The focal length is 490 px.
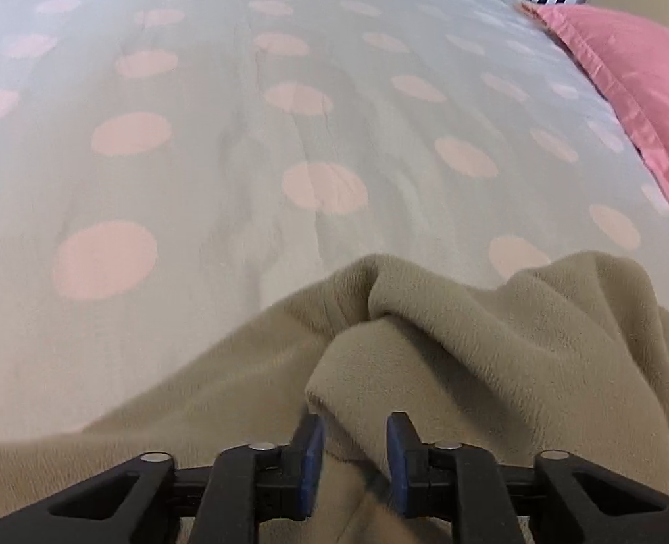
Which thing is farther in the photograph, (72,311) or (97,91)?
(97,91)

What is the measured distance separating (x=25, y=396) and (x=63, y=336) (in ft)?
0.144

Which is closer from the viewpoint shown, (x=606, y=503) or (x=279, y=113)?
(x=606, y=503)

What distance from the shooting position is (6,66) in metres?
0.450

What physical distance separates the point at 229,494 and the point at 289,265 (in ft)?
0.857

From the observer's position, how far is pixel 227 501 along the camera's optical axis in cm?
7.6

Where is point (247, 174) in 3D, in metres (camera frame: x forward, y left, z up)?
(0.393, 0.071, 0.079)

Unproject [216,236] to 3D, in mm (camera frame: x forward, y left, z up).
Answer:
(340, 83, 26)

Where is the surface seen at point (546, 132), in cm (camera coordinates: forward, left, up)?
(61.2, -28.7, 19.5)

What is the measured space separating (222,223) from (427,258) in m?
0.157

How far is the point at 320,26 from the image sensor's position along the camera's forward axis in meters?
0.666

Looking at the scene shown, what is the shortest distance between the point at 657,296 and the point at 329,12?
634mm

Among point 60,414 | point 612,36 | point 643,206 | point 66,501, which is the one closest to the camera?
point 66,501

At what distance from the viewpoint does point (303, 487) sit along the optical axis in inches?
3.64

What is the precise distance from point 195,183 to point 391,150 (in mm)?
197

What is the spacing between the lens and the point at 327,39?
63.6 cm

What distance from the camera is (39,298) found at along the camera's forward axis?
271 mm

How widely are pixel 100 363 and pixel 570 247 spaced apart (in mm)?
414

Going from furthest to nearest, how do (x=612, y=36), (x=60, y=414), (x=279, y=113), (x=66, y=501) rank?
(x=612, y=36), (x=279, y=113), (x=60, y=414), (x=66, y=501)

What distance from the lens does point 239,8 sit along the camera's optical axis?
656 millimetres

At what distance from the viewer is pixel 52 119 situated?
395 mm

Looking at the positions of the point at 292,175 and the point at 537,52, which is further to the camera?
the point at 537,52

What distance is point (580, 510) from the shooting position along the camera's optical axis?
0.067 metres
